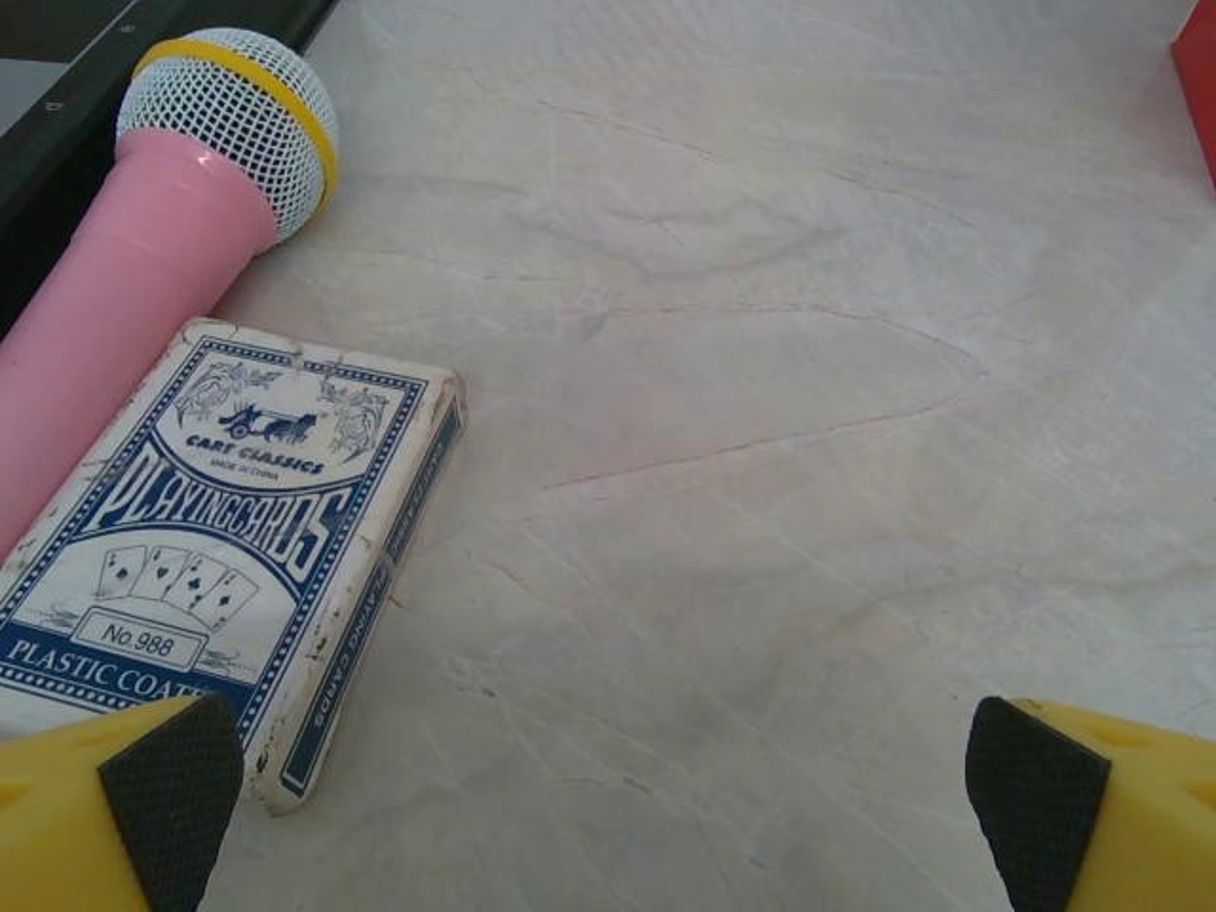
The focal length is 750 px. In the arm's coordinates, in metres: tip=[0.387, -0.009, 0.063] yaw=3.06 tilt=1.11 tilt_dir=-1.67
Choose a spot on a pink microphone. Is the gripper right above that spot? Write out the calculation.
Pink microphone: at (225, 152)
Where the gripper would land: (593, 822)
Error right in the image ≈ -0.087 m
Error up in the image ≈ 0.136 m
Image right, in the arm's axes = (cos(yaw), sin(yaw)) = (cos(3.06), sin(3.06)) = (-0.997, 0.082)
Image up, in the arm's axes = (-sin(yaw), cos(yaw)) = (-0.082, -0.997)
Move = error right * image right + error up * image up = -0.087 * (-0.997, 0.082) + 0.136 * (-0.082, -0.997) = (0.076, -0.143) m
Goal = tip + move = (0.387, -0.009) + (0.076, -0.143) = (0.463, -0.152) m
Distance to move = sqrt(0.076^2 + (-0.143)^2) = 0.162 m
Lined up (within 0.02 m)? 0.162 >= 0.02, so no
